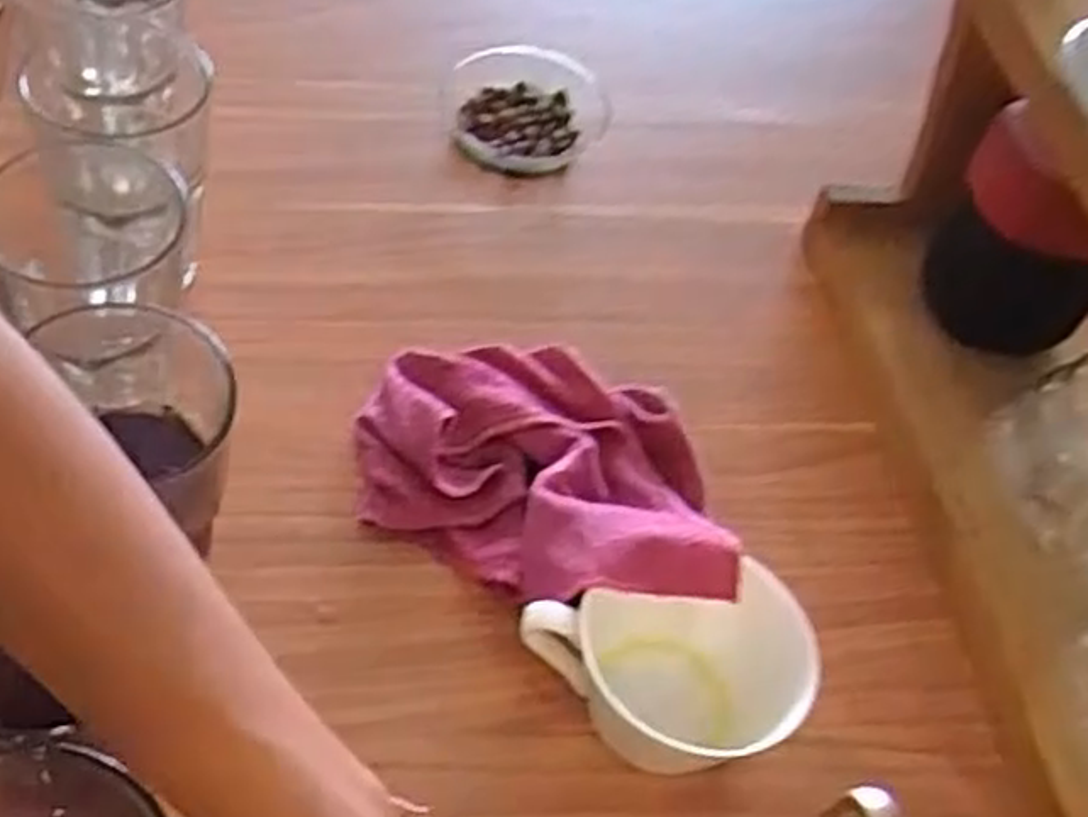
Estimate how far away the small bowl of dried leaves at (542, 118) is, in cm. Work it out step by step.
Edge pixels: (448, 110), (610, 110)
True size ≈ 10.2 cm
Apparent size = 610 - 448 = 162 px
Focal length ≈ 1180 px
Distance = focal length × true size / apparent size = 1180 × 10.2 / 162 = 74.3 cm
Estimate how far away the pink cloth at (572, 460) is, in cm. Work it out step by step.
Edge pixels: (356, 474), (700, 474)
True size ≈ 15.9 cm
Apparent size = 700 - 356 = 344 px
Distance = focal length × true size / apparent size = 1180 × 15.9 / 344 = 54.5 cm
